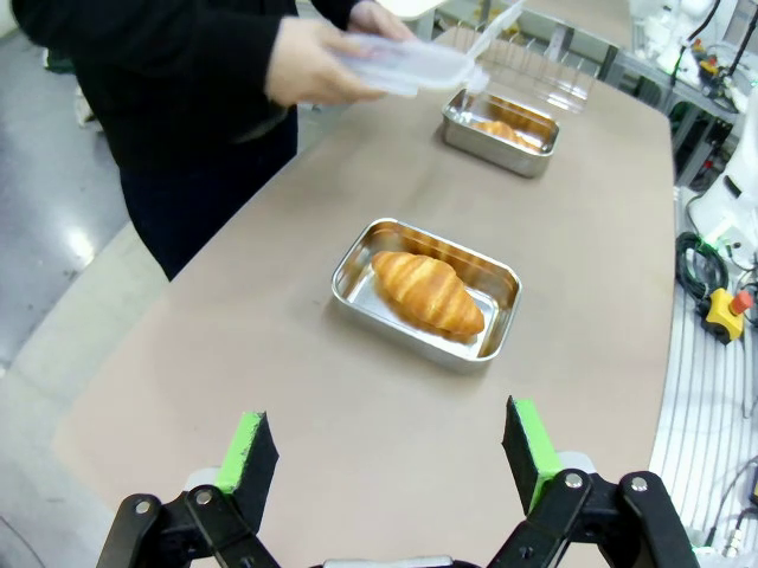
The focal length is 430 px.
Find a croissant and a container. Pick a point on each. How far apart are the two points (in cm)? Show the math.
Croissant: pixel (422, 283), depth ≈ 45.8 cm
Container: pixel (493, 284), depth ≈ 47.9 cm
Gap across the image ≈ 8.4 cm
Depth gap = 47.9 - 45.8 = 2.1 cm
Distance = √(gap across the image² + depth gap²) = √(8.4² + 2.1²) = 8.7 cm
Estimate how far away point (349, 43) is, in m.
0.410
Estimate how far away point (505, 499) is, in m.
0.372
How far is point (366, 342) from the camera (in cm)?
45.9
